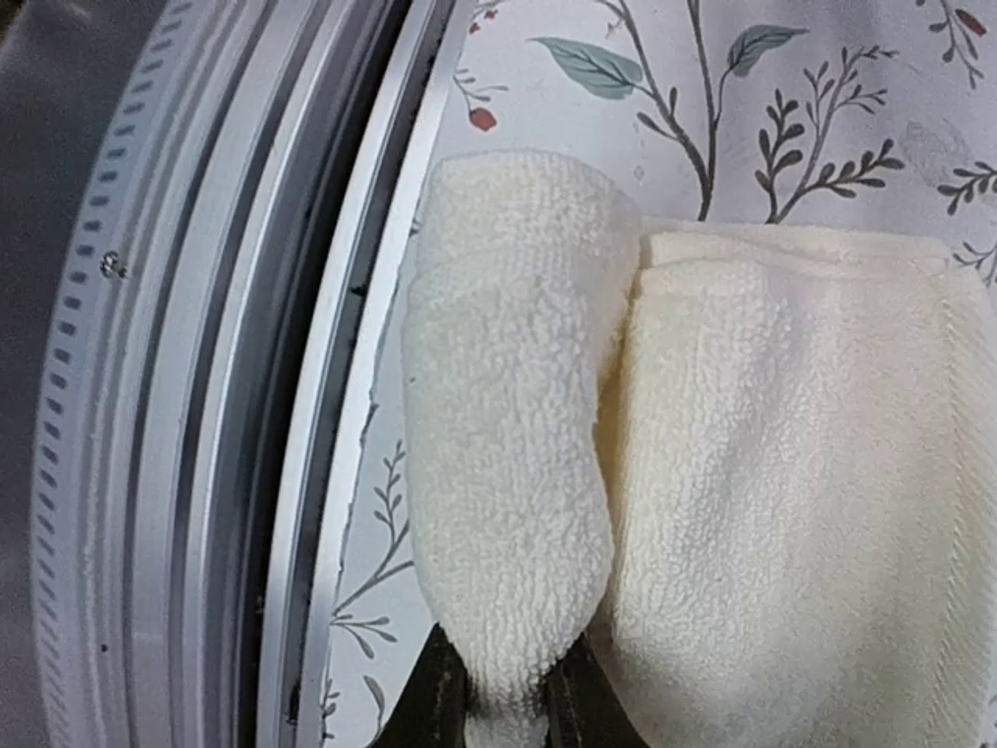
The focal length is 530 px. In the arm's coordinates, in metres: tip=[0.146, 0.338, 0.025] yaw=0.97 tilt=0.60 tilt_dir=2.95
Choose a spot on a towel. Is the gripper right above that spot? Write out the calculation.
Towel: at (704, 448)
Where the gripper would land: (508, 641)
Error right in the image ≈ 0.037 m
Error up in the image ≈ 0.036 m
Image right, in the arm's axes = (cos(yaw), sin(yaw)) = (cos(0.97), sin(0.97)) = (0.565, 0.825)
Image up, in the arm's axes = (-sin(yaw), cos(yaw)) = (-0.825, 0.565)
Move = error right × image right + error up × image up = 0.037 × (0.565, 0.825) + 0.036 × (-0.825, 0.565) = (-0.009, 0.051) m
Target = tip + move = (0.146, 0.338) + (-0.009, 0.051) = (0.137, 0.389) m
Length of the move = √((-0.009)² + 0.051²) = 0.052 m
Lined up (within 0.02 m)? 0.052 ≥ 0.02, so no
